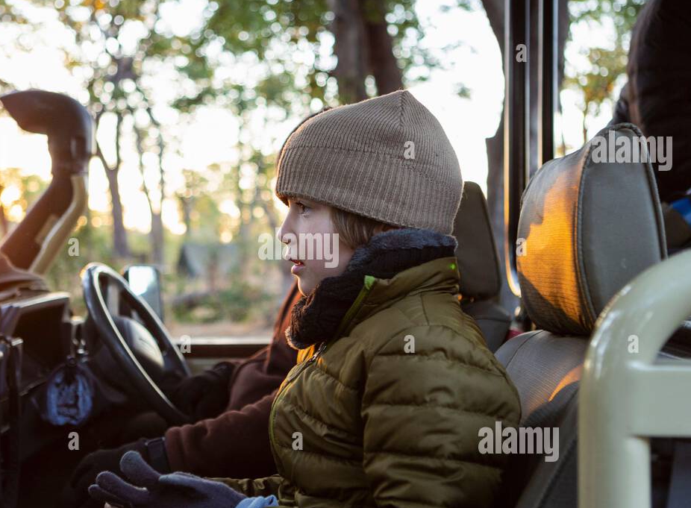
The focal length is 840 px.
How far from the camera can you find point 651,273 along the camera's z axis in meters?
0.84

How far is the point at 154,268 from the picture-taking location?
10.5 ft

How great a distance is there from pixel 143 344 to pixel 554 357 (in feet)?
4.81

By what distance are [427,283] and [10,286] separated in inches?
65.0

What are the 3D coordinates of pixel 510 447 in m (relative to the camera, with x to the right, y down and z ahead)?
(0.24, 0.28, 1.21)

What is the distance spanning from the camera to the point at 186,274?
16.2m

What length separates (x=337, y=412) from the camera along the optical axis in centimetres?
128

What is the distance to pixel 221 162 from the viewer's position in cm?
1990

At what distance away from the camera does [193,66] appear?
39.2 feet

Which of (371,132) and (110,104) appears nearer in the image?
(371,132)

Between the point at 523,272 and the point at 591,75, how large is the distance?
28.9 feet

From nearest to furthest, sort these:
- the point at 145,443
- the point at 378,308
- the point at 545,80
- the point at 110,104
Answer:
1. the point at 378,308
2. the point at 145,443
3. the point at 545,80
4. the point at 110,104

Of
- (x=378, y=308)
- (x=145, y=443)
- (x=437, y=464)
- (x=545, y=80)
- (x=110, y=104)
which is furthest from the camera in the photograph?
(x=110, y=104)

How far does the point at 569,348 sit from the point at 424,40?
8464 mm

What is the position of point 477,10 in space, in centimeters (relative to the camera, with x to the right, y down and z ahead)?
(143, -264, 931)

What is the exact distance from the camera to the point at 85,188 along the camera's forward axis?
10.3ft

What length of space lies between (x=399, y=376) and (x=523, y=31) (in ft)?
5.40

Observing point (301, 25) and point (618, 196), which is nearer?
point (618, 196)

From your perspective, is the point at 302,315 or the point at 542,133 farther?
the point at 542,133

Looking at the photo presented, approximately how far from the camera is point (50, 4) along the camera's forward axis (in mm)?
12446

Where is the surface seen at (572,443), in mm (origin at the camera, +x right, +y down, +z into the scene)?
(292, 244, 1089)

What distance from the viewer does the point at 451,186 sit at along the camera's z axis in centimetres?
152

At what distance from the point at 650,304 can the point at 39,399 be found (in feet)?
6.85
